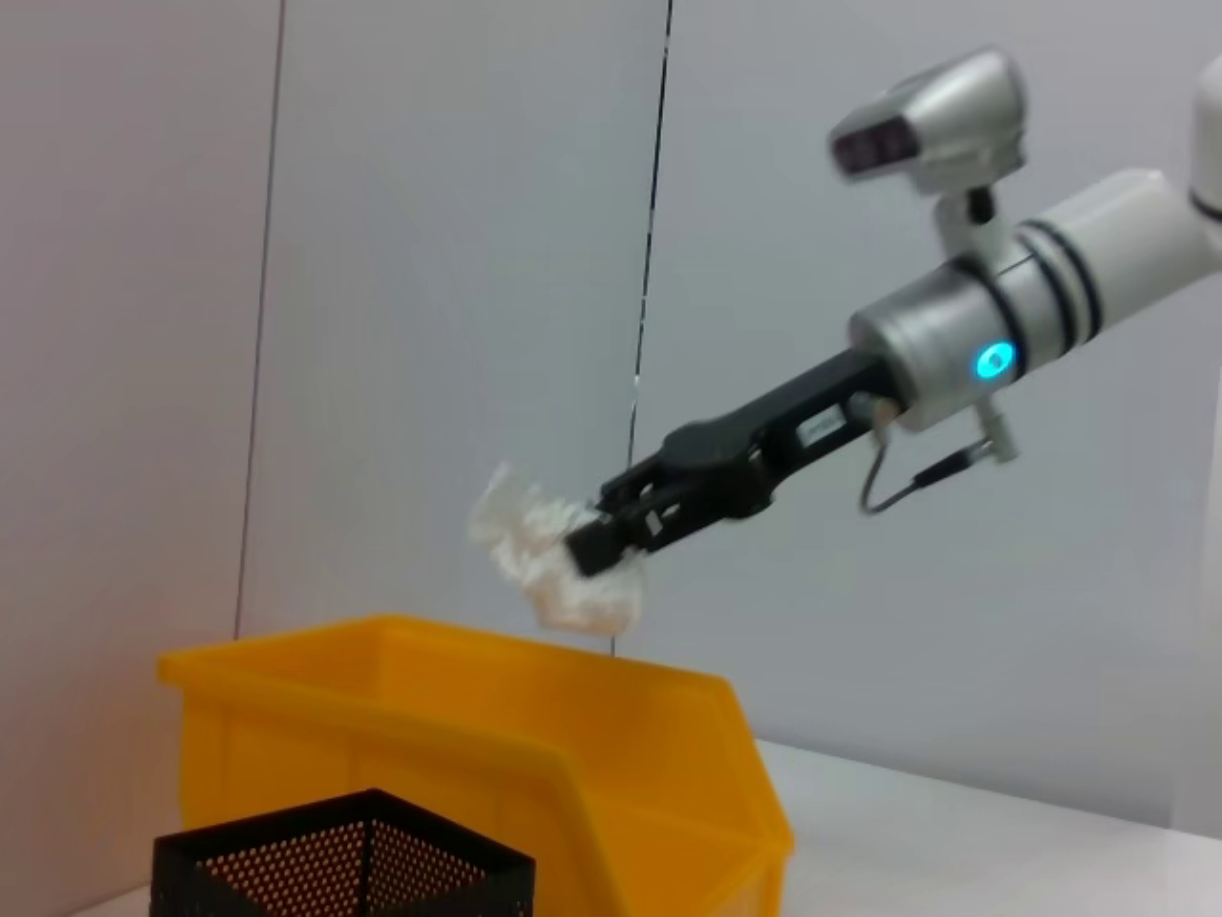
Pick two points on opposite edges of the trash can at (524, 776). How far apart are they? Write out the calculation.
Real size ~ 24.6 cm
Edge pixels: (183, 709), (788, 828)
Size in pixels = sqrt((788 - 183)**2 + (828 - 709)**2) = 617 px
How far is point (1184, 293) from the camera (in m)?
0.756
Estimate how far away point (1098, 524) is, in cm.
77.6
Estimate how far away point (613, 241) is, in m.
0.864
